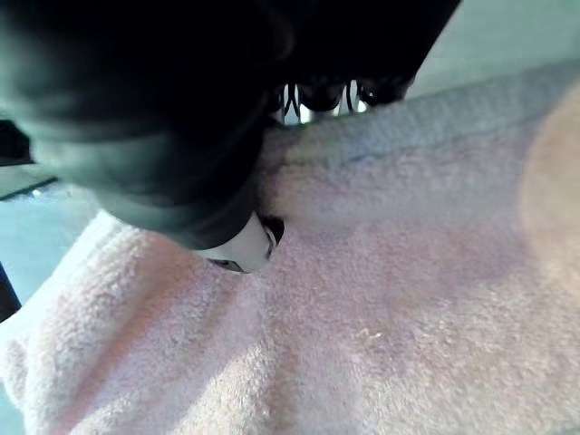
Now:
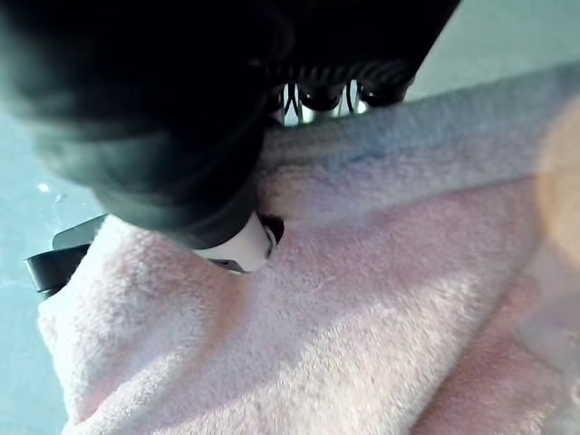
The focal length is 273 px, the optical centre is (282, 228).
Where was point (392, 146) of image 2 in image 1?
moved
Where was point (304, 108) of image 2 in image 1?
on the gripper
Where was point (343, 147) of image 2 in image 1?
moved
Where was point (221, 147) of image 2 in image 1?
on the gripper
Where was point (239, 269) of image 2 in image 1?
on the gripper
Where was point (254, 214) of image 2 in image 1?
on the gripper
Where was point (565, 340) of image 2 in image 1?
out of view
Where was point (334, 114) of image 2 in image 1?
on the gripper
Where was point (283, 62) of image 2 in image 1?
on the gripper
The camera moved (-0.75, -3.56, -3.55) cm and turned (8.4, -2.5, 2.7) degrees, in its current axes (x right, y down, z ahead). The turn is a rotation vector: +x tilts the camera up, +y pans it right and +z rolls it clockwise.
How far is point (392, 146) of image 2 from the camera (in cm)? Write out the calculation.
Same point in image 1: it moved, so can't triangulate
Depth by eye ≈ 13.2 cm
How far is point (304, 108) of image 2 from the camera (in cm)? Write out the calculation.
Same point in image 1: it moves with the camera, so can't triangulate
Depth by eye ≈ 12.1 cm
